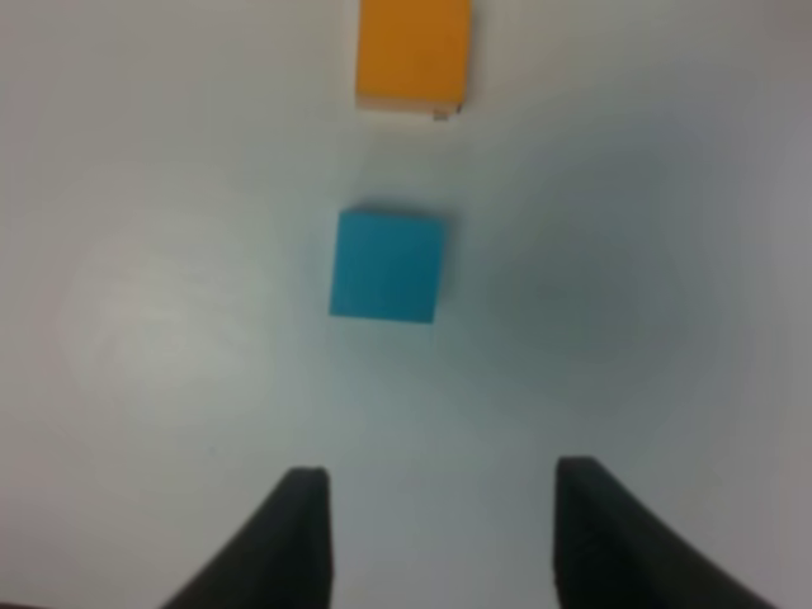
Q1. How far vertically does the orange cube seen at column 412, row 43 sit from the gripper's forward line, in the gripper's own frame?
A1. up 2.1 inches

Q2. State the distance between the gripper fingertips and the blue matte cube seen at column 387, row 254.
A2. about 7.2 inches

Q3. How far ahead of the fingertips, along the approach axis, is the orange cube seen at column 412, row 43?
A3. about 8.1 inches

